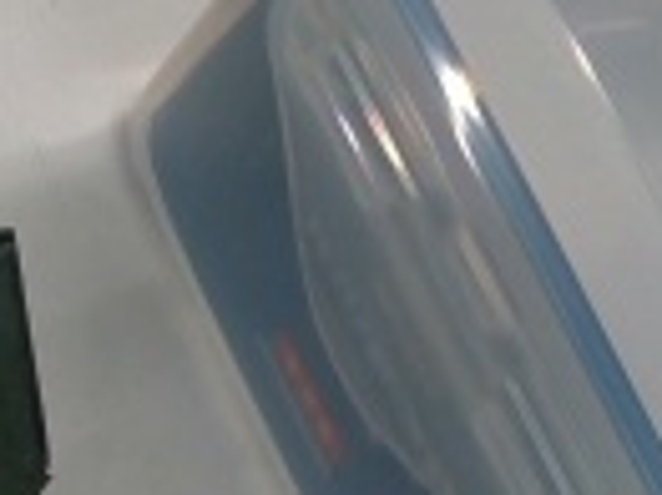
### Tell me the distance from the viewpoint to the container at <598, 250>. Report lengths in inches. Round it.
Depth: 5 inches.

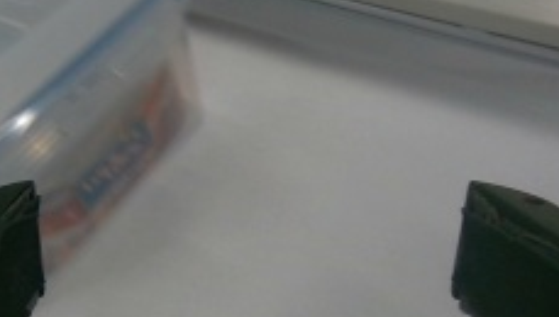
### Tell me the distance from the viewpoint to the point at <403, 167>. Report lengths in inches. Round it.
Depth: 8 inches.

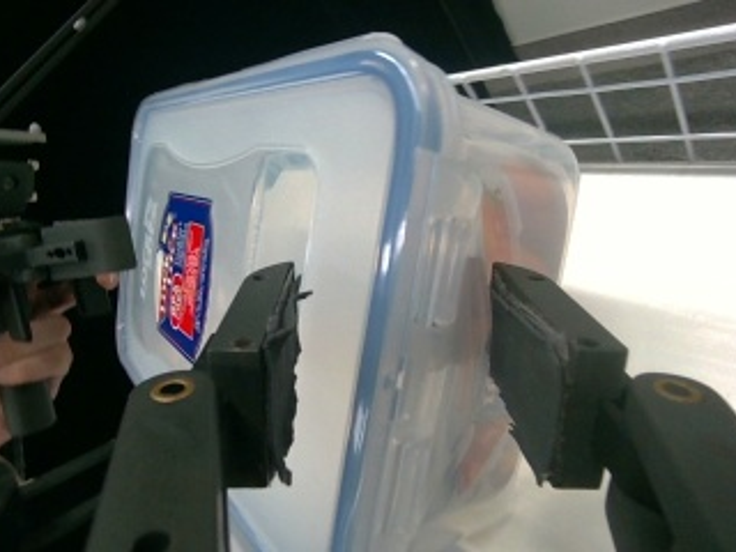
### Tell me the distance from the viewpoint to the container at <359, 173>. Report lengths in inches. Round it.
Depth: 5 inches.

